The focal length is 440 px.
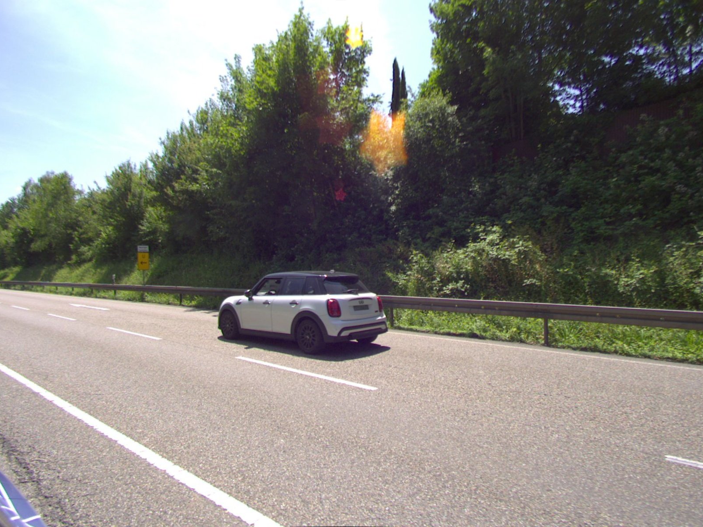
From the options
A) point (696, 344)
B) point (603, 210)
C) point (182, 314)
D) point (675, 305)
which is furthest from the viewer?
point (182, 314)

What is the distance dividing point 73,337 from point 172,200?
1717cm

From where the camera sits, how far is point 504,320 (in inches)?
404

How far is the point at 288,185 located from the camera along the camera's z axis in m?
20.1

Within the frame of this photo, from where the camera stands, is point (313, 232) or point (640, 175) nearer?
point (640, 175)

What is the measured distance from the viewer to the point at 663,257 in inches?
385

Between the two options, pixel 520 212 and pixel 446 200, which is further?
pixel 446 200

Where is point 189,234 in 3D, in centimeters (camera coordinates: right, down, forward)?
(-967, -170, 2599)

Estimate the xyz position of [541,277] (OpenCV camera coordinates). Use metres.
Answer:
(4.75, 0.34, 11.06)

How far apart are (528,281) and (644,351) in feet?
12.3

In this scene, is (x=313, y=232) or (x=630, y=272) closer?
(x=630, y=272)

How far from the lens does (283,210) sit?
65.8 ft

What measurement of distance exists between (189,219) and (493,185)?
1760cm

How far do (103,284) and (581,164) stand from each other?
29.8 meters

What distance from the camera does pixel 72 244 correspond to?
44.4 m

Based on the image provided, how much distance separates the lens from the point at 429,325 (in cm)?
661

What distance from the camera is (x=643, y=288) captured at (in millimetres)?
9577

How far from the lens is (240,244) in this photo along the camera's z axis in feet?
69.7

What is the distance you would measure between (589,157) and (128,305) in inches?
766

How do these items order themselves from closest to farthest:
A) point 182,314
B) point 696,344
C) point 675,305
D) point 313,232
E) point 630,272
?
point 696,344, point 675,305, point 630,272, point 182,314, point 313,232

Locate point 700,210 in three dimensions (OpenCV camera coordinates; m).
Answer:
(8.53, -1.27, 10.88)

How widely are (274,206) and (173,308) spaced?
6.14 m

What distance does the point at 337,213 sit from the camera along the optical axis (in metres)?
18.8
